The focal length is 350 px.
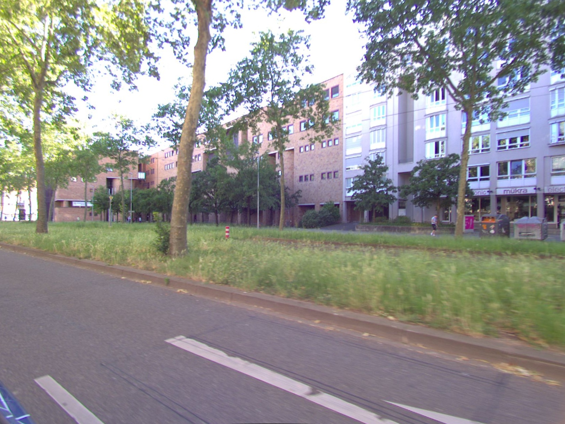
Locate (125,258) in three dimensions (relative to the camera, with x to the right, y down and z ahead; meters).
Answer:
(-4.59, 1.30, 10.19)

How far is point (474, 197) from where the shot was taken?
3676 cm

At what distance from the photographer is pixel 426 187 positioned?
1186 inches

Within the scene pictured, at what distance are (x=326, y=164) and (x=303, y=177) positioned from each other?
5.03 meters

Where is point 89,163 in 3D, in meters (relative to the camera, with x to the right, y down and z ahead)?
(-24.74, -6.04, 44.44)

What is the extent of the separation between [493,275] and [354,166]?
4107 centimetres

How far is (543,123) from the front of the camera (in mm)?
30090

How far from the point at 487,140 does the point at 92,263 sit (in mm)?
35467

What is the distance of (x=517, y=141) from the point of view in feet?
104

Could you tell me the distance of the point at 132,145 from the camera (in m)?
38.3

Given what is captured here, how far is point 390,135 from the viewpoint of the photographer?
41720 millimetres

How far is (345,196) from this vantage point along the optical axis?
47.2 meters

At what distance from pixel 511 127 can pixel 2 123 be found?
1802 inches

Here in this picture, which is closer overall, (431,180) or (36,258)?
(36,258)

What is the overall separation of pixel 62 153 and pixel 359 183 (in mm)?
38639

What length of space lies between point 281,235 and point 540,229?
16077mm

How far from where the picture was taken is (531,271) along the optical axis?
5893mm

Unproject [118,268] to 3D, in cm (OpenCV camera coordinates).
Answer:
(-420, 139, 895)

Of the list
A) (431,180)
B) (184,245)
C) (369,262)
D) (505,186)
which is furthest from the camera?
(505,186)

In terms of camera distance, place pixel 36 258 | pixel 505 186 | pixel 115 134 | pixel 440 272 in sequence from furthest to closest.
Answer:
pixel 115 134
pixel 505 186
pixel 36 258
pixel 440 272

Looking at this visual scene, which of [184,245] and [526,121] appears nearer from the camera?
[184,245]

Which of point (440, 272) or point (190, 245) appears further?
point (190, 245)

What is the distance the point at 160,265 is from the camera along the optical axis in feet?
28.1
